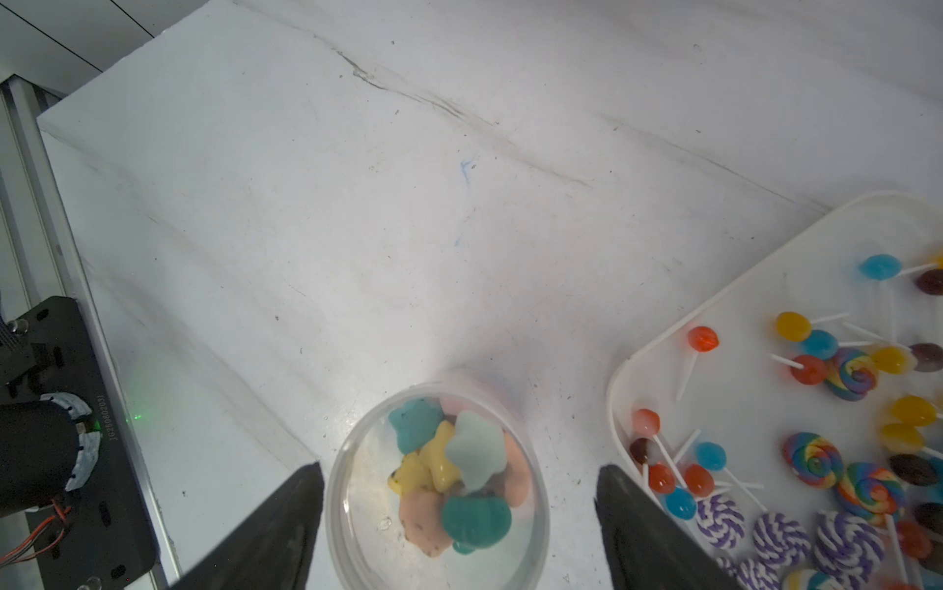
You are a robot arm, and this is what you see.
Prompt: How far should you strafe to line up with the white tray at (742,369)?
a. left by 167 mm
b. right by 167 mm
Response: b

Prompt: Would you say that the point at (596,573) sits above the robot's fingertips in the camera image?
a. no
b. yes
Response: a

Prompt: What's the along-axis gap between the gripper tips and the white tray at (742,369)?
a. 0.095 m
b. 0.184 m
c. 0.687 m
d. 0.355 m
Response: a

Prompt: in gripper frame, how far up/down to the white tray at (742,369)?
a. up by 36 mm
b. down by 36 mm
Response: b

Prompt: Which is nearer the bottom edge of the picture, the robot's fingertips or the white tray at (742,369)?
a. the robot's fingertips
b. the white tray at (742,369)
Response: a

